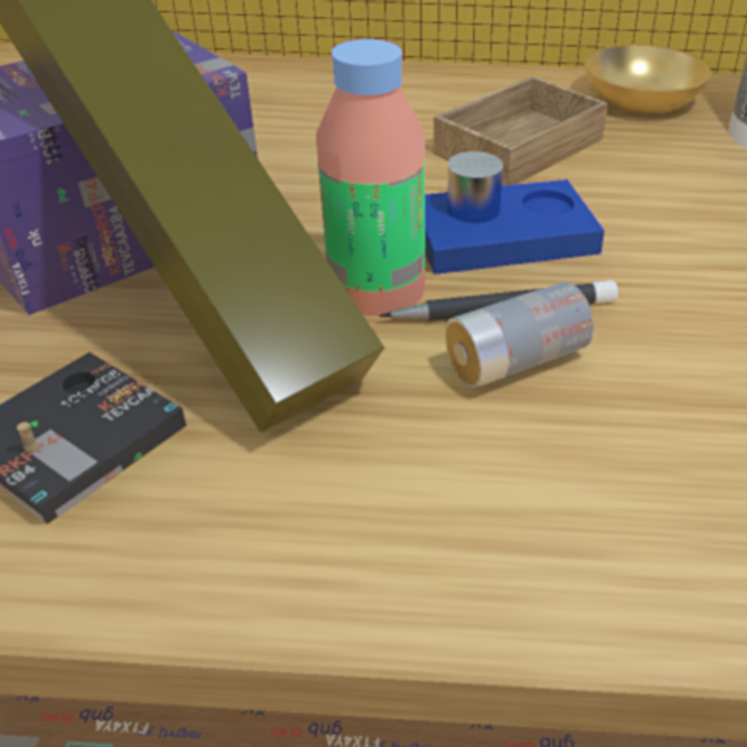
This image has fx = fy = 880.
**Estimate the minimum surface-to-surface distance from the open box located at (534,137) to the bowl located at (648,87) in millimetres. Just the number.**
24

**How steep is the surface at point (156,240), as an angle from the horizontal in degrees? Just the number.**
90

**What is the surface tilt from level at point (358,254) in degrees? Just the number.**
90

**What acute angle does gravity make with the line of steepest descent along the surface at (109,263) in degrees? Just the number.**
0

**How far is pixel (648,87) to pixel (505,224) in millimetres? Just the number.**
253

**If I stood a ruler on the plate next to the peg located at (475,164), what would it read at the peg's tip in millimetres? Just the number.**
28

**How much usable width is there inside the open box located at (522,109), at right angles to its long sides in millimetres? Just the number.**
59

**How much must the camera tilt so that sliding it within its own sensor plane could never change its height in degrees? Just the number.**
50

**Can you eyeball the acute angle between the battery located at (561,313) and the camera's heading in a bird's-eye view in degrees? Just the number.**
66

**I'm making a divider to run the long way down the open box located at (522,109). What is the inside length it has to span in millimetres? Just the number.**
92

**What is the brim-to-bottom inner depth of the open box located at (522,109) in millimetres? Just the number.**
23

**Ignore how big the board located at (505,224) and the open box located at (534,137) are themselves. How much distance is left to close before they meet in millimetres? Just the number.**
23

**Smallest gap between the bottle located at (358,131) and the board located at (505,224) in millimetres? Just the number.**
7

